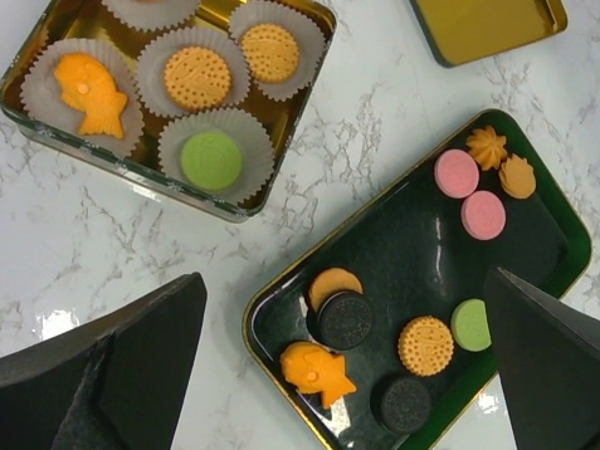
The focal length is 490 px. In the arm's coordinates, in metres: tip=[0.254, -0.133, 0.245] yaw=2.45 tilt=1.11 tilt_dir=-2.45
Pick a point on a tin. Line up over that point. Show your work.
Tin: at (318, 19)
Spot straight below the gripper: (231, 301)
Error right in the picture ~ 0.052 m
Error up in the picture ~ 0.215 m
Picture right, in the arm's axes = (cos(yaw), sin(yaw)) = (cos(2.45), sin(2.45)) = (-0.770, 0.638)
Picture up, in the arm's axes = (-sin(yaw), cos(yaw)) = (-0.638, -0.770)
Move = error right * picture right + error up * picture up = 0.052 * (-0.770, 0.638) + 0.215 * (-0.638, -0.770) = (-0.177, -0.132) m
Target = tip + move = (0.254, -0.133) + (-0.177, -0.132) = (0.077, -0.265) m
Length of the move = sqrt((-0.177)**2 + (-0.132)**2) = 0.221 m
Lined up before the move (within 0.02 m)? 0.221 >= 0.02, so no
